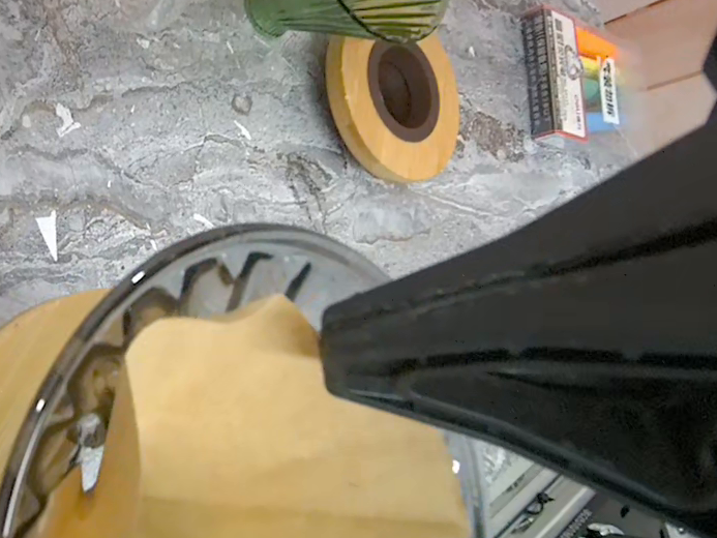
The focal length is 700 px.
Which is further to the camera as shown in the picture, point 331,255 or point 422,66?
point 422,66

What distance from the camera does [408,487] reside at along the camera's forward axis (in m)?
0.163

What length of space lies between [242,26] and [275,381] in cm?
27.2

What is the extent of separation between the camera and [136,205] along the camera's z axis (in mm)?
310

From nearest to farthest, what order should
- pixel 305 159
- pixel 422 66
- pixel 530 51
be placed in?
pixel 305 159
pixel 422 66
pixel 530 51

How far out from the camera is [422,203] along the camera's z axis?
466 millimetres

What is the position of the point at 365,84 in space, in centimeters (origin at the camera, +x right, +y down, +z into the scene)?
(0.0, -9.4, 39.9)

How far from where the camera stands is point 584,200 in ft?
0.430

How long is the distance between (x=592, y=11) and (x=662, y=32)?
0.088 m

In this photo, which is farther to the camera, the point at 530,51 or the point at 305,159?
the point at 530,51

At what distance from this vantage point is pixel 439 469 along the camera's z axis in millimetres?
164

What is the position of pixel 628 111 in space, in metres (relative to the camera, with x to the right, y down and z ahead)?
(0.199, -0.119, 0.652)

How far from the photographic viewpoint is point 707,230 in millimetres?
125

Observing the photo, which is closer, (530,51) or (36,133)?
(36,133)

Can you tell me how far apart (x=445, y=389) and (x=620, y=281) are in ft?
0.110

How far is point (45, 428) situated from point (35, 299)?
196mm

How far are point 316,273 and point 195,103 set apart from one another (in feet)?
0.746

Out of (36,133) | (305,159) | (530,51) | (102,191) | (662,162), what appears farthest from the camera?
(530,51)

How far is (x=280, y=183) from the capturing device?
37.9 cm

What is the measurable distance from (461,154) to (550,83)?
0.109m

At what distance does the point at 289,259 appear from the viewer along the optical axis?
0.445 feet

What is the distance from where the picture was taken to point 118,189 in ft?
0.995

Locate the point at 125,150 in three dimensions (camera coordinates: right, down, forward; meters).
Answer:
(-0.107, -0.051, 0.308)
